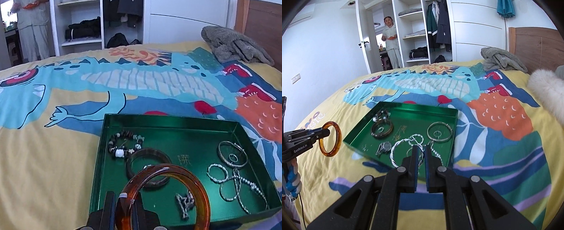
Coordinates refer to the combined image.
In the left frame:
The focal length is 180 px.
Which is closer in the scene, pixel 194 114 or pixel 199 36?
pixel 194 114

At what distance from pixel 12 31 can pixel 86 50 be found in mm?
2406

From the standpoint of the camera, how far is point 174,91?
0.49 metres

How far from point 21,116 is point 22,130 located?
7.1cm

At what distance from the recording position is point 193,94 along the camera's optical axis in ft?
1.58

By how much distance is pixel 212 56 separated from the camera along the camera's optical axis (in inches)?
31.98

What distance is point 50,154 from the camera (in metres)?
0.29

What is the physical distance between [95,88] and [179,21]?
1.17m

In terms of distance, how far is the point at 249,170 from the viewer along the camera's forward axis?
290 mm

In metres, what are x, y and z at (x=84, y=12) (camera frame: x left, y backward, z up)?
(0.541, -1.568, 1.095)

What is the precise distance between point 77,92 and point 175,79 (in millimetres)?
318

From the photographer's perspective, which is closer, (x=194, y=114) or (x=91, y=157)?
(x=91, y=157)

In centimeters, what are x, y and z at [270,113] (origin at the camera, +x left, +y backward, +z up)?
(-38.1, -41.9, 2.7)

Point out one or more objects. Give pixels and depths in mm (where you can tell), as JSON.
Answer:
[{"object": "dark bangle", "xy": [148, 164]}, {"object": "amber bangle", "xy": [200, 207]}, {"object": "bead bracelet", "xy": [122, 145]}, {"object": "person", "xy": [31, 16], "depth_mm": 1592}]

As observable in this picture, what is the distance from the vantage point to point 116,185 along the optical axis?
248 mm

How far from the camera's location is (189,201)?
0.22 metres

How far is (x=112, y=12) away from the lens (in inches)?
50.42
